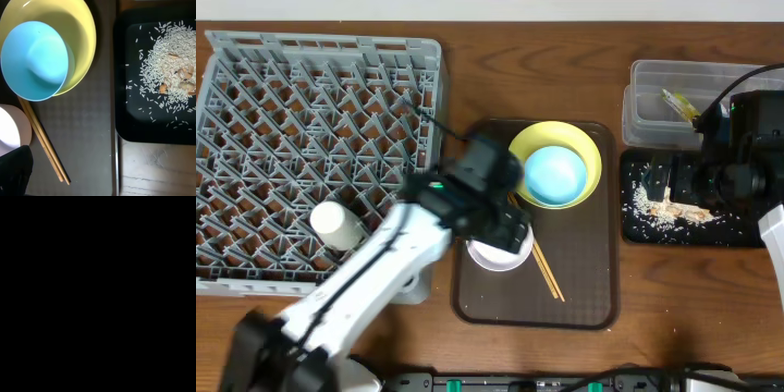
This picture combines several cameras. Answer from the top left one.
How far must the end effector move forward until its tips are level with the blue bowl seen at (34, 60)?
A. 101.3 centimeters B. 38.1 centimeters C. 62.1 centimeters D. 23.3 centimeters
D
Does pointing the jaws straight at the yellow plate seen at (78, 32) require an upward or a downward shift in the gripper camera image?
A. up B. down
A
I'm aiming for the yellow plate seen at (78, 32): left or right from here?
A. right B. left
B
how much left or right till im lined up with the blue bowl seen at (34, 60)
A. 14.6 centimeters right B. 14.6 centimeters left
B
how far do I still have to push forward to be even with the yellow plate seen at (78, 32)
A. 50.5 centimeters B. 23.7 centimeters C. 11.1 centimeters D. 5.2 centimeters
B
